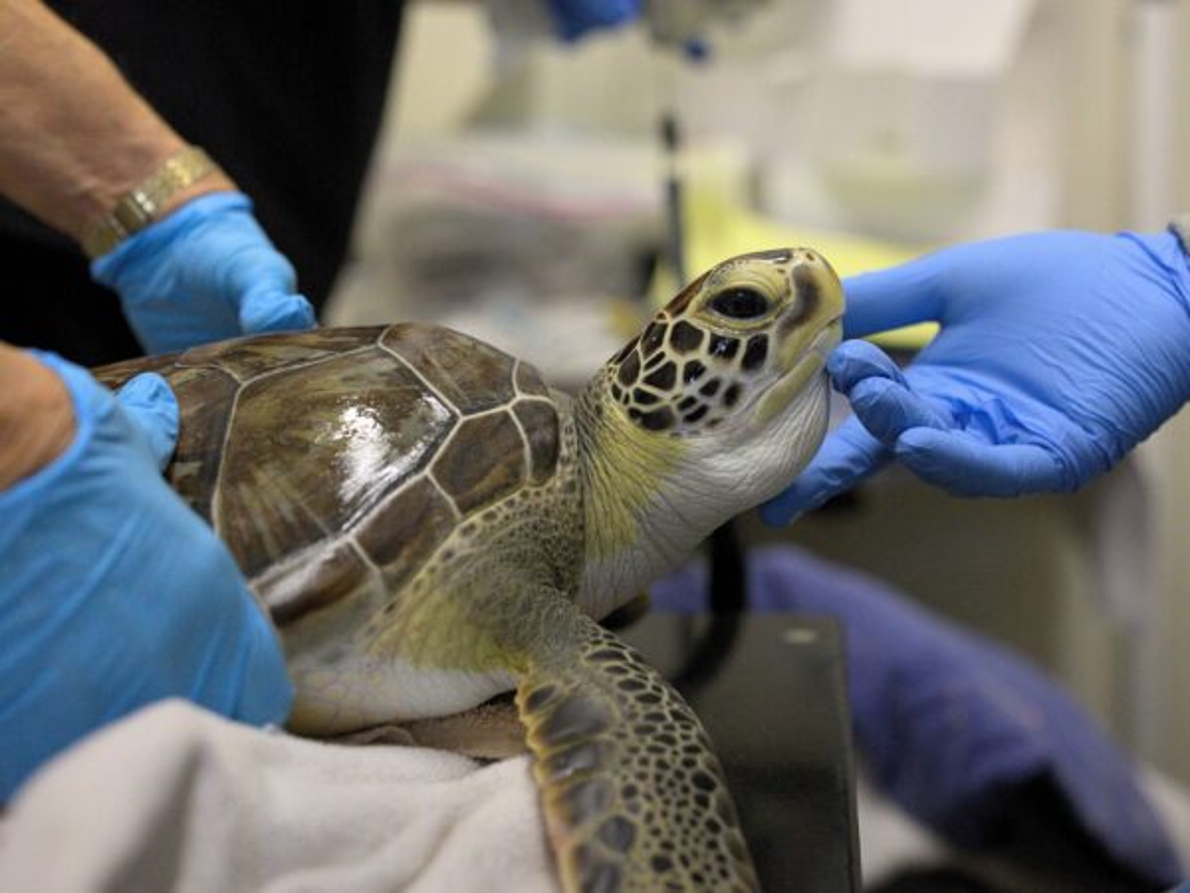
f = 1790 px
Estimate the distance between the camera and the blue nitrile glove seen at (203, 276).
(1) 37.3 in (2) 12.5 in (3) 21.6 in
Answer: (1)
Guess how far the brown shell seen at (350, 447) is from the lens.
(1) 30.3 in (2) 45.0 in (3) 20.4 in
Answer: (1)
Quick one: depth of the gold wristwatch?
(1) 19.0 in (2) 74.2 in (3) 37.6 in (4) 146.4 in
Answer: (3)
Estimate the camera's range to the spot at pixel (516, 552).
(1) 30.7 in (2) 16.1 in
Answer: (1)
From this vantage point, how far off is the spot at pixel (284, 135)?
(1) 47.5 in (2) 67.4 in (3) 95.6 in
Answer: (1)
